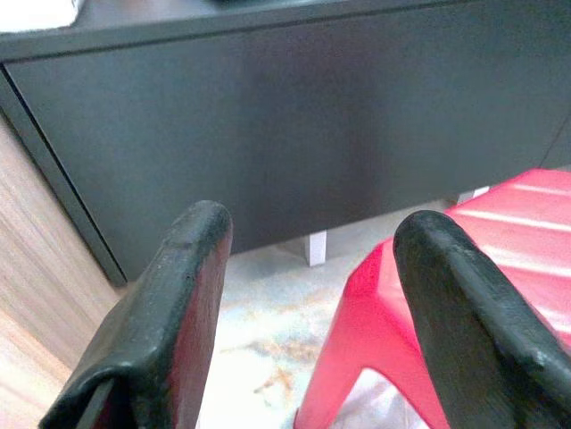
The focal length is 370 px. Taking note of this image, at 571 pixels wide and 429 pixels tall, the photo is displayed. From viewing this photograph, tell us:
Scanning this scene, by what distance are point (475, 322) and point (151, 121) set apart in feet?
1.265

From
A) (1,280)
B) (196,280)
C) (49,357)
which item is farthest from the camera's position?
(49,357)

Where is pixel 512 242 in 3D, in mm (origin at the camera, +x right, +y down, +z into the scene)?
(168, 24, 269)

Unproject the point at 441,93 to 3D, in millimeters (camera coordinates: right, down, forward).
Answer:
(206, -158, 485)

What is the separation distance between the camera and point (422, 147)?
0.542 m

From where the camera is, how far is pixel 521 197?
308 millimetres

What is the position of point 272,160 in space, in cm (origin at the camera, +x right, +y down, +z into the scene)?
(-2.0, -6.6, 46.9)

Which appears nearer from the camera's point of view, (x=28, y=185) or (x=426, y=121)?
(x=28, y=185)

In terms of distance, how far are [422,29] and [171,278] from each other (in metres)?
0.450

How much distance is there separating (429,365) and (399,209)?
564 mm

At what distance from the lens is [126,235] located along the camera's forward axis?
472mm

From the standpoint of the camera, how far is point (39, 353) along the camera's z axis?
32.4cm

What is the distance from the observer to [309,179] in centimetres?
51.0

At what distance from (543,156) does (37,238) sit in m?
0.785

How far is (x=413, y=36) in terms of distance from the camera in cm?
41.6

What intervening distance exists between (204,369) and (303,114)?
39.4 cm

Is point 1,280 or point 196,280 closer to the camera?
point 196,280

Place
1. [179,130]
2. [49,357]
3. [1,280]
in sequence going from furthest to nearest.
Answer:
[179,130] > [49,357] > [1,280]

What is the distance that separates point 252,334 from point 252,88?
19.40 inches

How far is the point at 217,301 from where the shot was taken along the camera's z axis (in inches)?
3.65

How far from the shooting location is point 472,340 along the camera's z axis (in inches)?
2.53

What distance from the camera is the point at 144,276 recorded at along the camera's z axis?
6.7 centimetres

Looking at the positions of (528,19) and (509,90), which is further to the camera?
(509,90)
